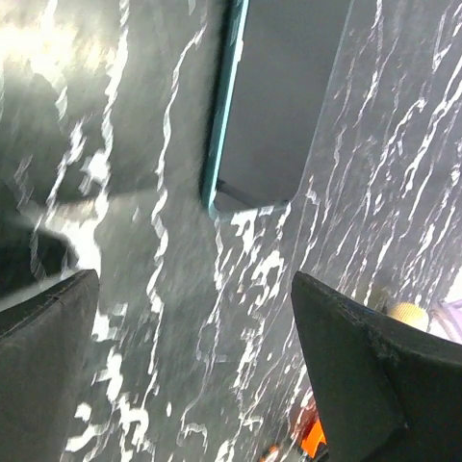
After going 18 cm forward, am I still short of the blue phone case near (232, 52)? Reply YES or NO. Answer: NO
